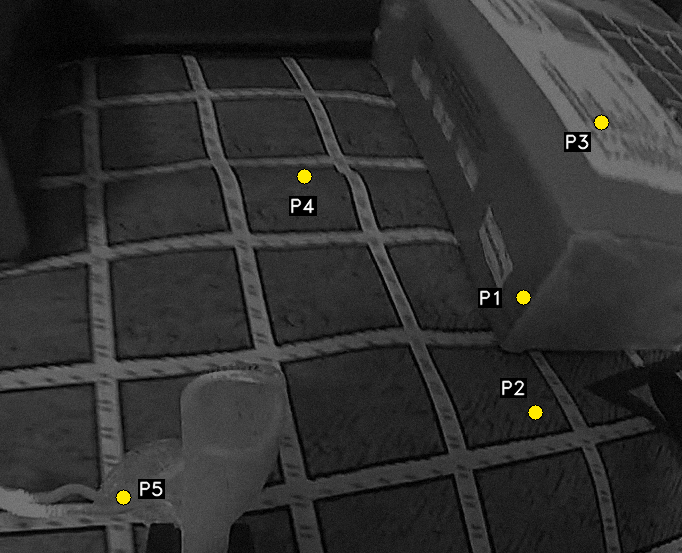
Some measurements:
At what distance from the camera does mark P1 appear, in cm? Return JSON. {"result_cm": 16.2}
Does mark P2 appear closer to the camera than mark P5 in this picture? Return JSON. {"result": false}
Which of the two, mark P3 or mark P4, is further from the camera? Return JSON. {"result": "mark P4"}
